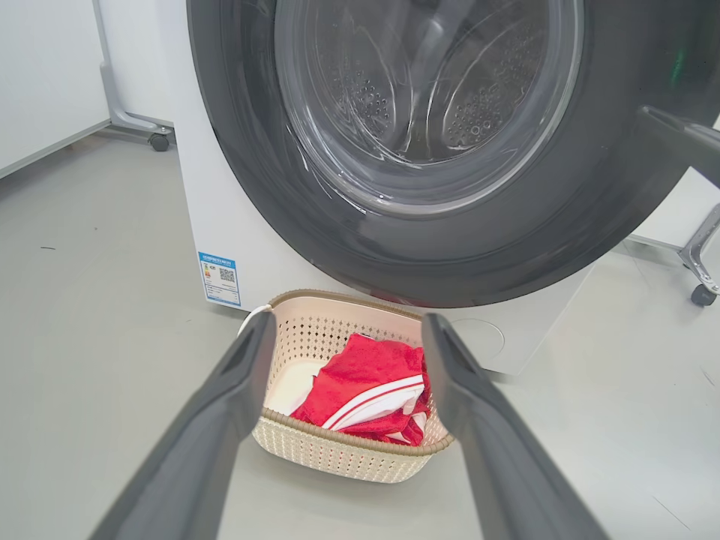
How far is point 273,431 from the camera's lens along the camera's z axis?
38.7cm

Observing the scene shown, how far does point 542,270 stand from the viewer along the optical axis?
411 millimetres

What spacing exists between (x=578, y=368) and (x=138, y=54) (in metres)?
1.296

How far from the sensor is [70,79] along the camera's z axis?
35.70 inches

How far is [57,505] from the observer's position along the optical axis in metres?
0.388

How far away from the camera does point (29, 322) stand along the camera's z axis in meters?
0.580

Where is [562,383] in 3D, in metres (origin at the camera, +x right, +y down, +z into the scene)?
(0.362, 0.204, 0.648)

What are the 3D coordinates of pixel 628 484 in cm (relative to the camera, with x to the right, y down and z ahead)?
(39.0, 31.2, 50.9)

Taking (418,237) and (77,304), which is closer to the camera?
(418,237)

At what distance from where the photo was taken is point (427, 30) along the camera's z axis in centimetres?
38.7

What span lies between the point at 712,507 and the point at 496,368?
0.358m

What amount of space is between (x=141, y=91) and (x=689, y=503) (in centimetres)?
148.4

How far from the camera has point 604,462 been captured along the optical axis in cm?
53.2

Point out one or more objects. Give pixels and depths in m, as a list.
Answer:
- washing machine [229, 210]: 0.518 m
- basket [355, 447]: 0.367 m

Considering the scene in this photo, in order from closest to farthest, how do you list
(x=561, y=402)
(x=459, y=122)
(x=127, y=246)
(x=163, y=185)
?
1. (x=459, y=122)
2. (x=561, y=402)
3. (x=127, y=246)
4. (x=163, y=185)

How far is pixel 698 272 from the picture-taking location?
0.935 m

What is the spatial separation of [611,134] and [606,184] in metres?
0.046

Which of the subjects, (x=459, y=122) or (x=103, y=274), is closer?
(x=459, y=122)
